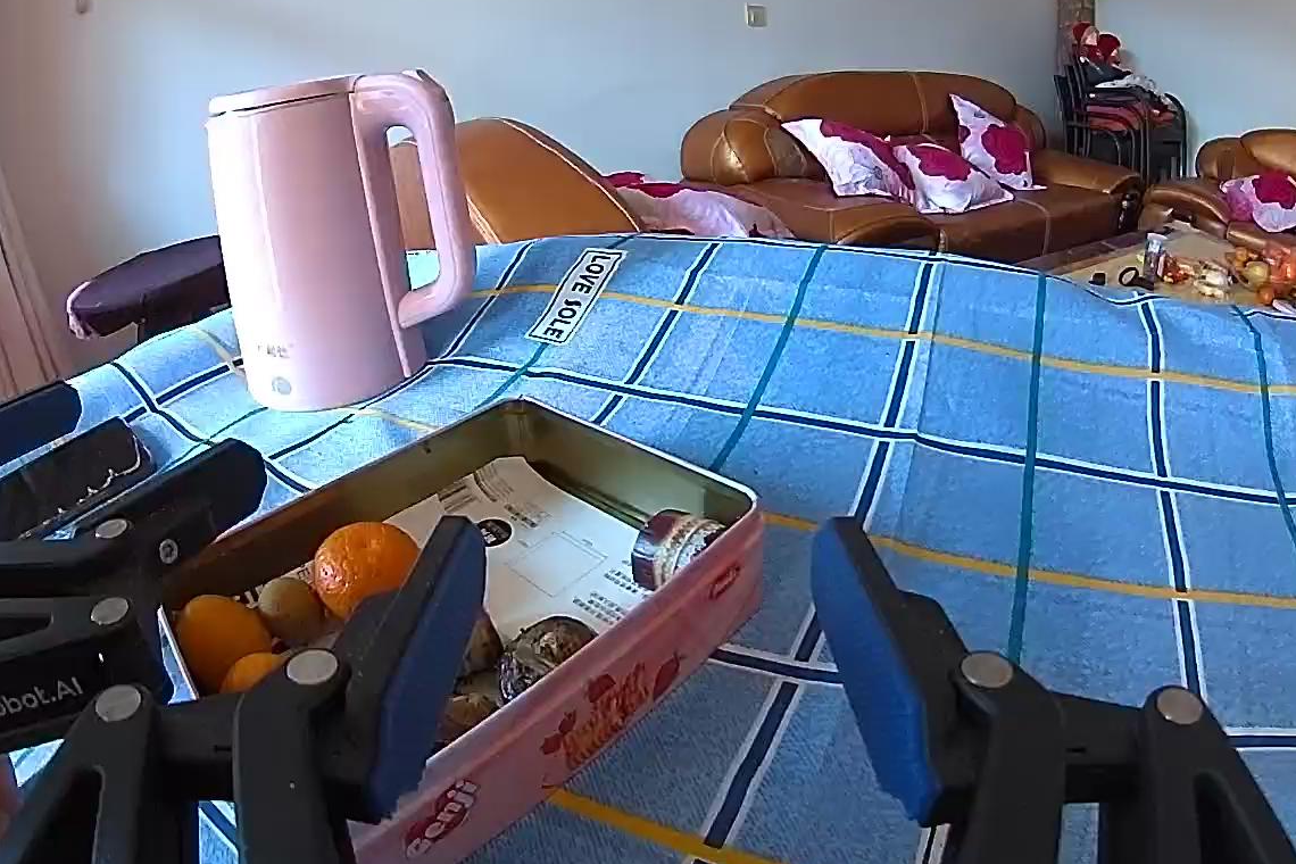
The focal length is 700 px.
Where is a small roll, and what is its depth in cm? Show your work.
Location: (675, 540)
Endpoints: (632, 575), (697, 515)
Apparent size = √((697 - 632)² + (575 - 515)²) = 88 px
Real size ≈ 3.4 cm
Depth = focal length × real size / apparent size = 700 × 3.4 / 88 = 27.0 cm
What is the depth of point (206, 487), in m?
0.129
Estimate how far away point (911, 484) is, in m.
0.308
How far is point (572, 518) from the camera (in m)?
0.314
